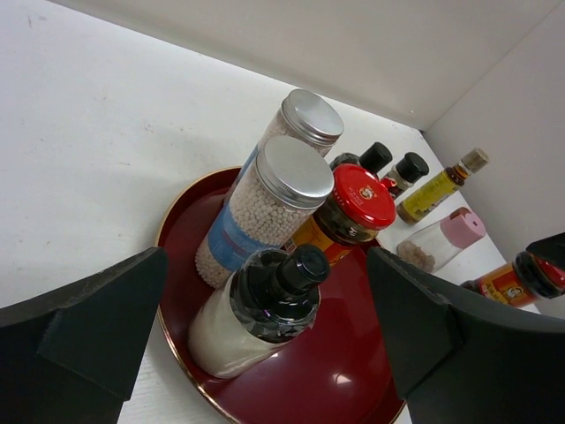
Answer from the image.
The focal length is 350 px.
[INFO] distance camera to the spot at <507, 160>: 29 in
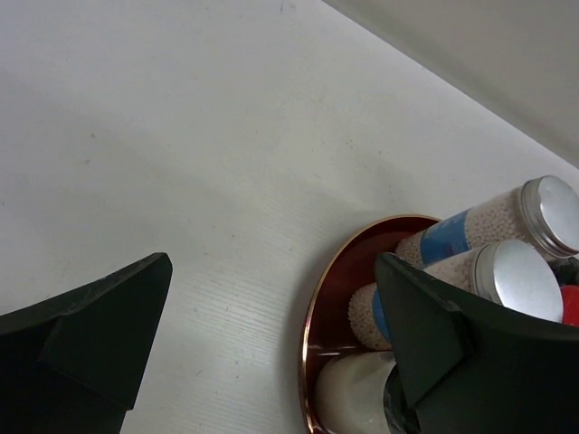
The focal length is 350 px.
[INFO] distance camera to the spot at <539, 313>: 8 in
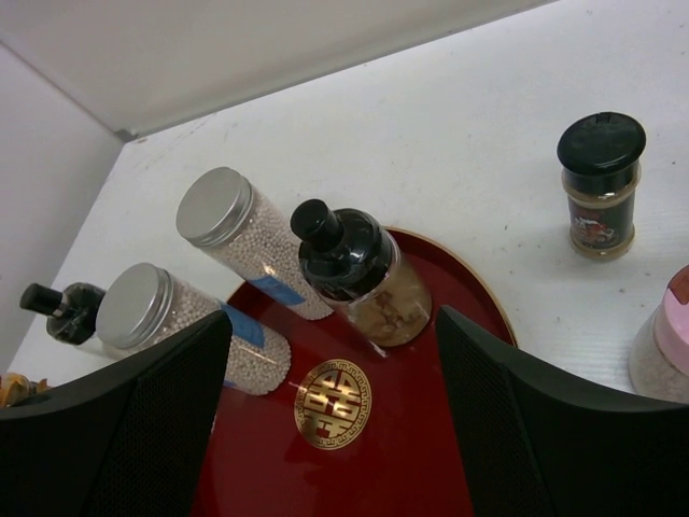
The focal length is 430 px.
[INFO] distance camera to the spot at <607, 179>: 9 in
